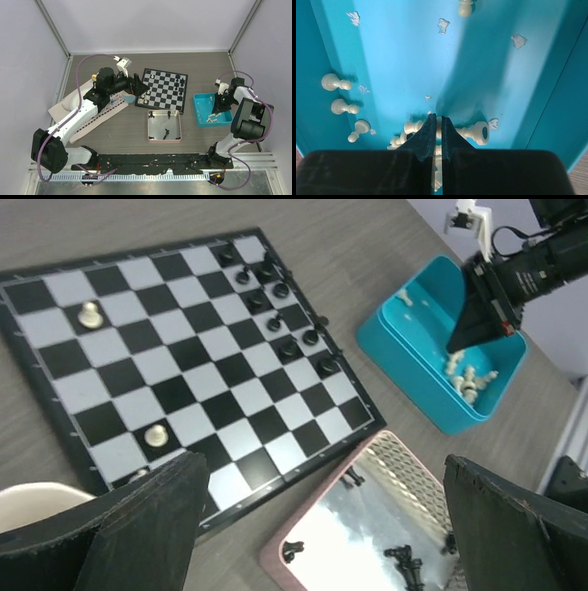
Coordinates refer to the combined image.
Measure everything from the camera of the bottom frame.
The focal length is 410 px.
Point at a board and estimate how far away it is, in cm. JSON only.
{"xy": [208, 385], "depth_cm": 38.1}
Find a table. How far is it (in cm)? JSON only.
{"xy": [104, 201], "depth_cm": 42.4}
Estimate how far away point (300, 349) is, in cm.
44.3
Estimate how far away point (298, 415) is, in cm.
41.2
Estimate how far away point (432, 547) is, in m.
0.44
